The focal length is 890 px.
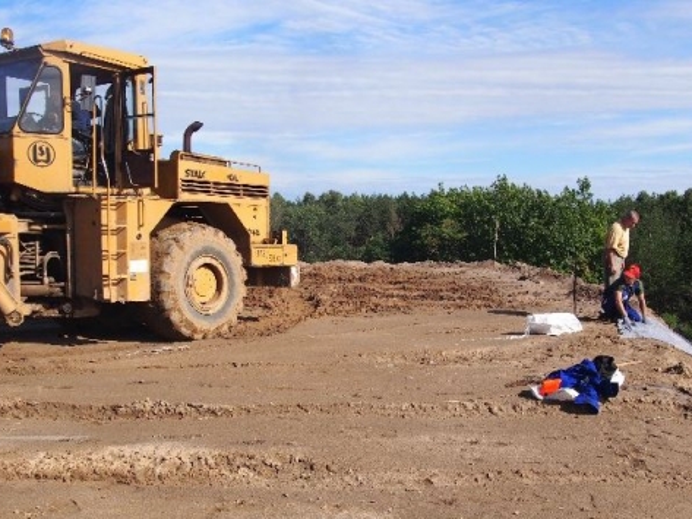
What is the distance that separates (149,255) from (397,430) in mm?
4630

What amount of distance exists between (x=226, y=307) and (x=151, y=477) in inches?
214

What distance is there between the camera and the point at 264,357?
31.2 feet

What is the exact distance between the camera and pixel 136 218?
10008 millimetres

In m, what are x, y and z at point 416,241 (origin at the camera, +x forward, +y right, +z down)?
(35.13, 2.77, -0.69)

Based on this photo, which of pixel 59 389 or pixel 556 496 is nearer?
pixel 556 496

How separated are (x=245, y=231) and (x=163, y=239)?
1.49 metres

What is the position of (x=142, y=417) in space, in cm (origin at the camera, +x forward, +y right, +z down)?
(698, -158, 123)

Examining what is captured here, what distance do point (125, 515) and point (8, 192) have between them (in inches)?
224

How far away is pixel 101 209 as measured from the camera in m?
9.77

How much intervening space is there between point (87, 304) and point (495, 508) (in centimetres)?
619

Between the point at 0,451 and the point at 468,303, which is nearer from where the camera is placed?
the point at 0,451

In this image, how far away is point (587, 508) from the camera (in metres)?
5.37

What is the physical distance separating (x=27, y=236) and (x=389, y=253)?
1196 inches

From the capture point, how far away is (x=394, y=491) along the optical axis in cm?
551

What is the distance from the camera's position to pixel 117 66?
10186 mm

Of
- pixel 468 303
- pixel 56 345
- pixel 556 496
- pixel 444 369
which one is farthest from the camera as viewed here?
pixel 468 303

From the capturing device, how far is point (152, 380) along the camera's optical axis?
8290 mm

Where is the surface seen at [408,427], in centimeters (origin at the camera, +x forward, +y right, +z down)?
(673, 48, 127)

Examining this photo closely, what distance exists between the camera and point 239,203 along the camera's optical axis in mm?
11547

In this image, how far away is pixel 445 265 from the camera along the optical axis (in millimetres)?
20807

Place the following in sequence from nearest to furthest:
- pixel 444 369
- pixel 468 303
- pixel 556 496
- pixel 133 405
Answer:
1. pixel 556 496
2. pixel 133 405
3. pixel 444 369
4. pixel 468 303
